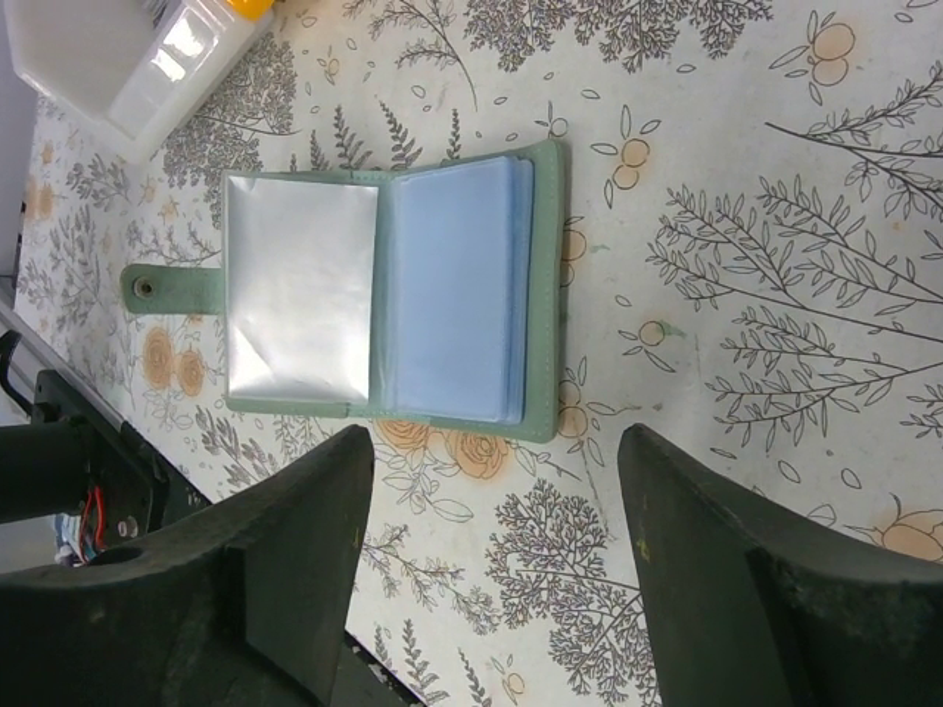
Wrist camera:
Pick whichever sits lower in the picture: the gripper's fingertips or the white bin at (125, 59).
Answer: the gripper's fingertips
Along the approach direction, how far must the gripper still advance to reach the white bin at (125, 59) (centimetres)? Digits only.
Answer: 26.0
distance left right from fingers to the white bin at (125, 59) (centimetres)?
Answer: 20.0 to the left
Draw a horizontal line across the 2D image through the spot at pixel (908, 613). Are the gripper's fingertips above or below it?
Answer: above
